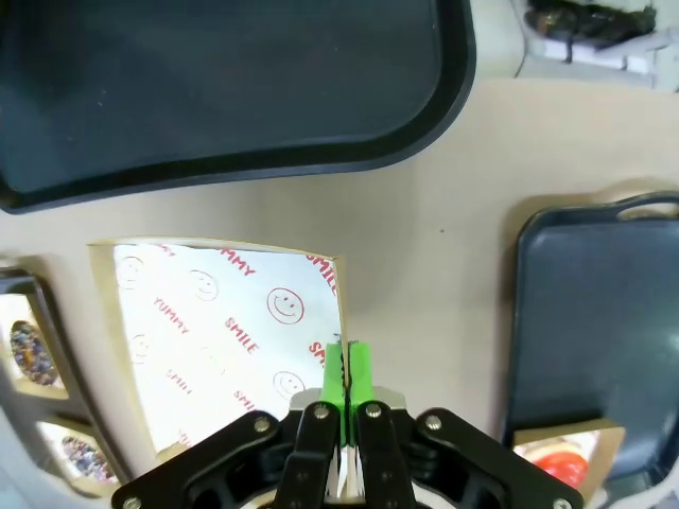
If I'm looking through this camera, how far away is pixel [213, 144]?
29.7cm
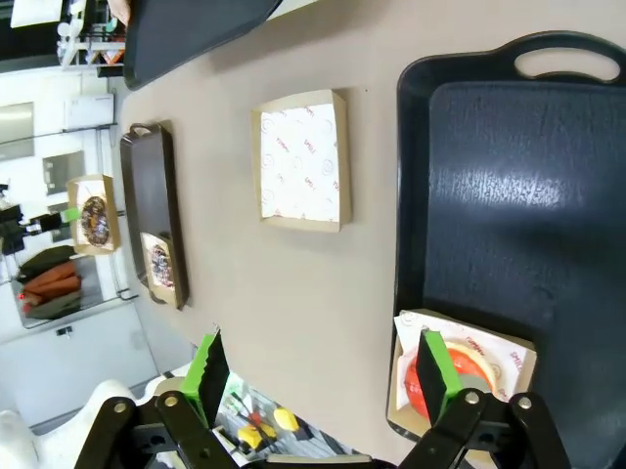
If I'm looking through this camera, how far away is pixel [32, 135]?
281.1cm
